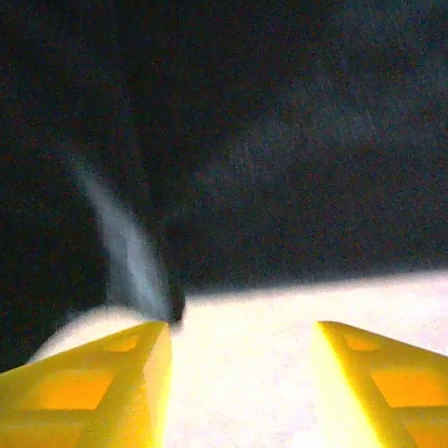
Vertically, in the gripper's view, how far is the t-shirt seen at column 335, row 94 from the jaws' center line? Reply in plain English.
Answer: The TCP, moving up or down in the tool frame to center on the t-shirt seen at column 335, row 94, needs to go 44mm up.
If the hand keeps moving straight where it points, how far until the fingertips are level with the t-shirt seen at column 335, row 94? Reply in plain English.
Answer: The forward offset of the t-shirt seen at column 335, row 94 from the gripper's fingertips along the tool axis is 31mm.
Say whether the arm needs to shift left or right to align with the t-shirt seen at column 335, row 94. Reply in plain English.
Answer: The side of the gripper that the t-shirt seen at column 335, row 94 is on is the right.
